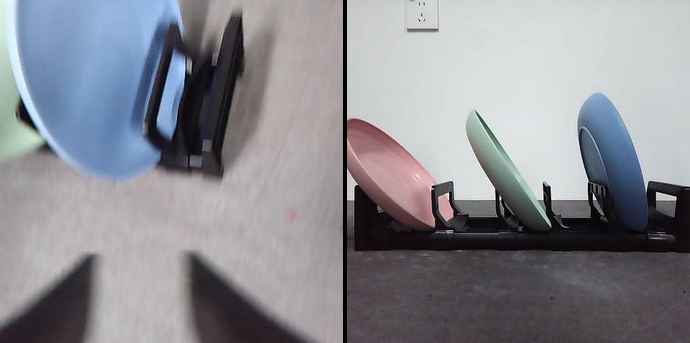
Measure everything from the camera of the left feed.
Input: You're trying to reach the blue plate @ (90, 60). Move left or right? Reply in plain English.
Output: To line up with the blue plate @ (90, 60), the gripper must shift left.
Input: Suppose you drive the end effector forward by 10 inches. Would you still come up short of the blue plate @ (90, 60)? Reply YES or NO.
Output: NO
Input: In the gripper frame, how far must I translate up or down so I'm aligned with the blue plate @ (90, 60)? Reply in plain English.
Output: Measured in the wrist cam image, the blue plate @ (90, 60)'s vertical distance from the end effector's aim line is 1.4 inches up.
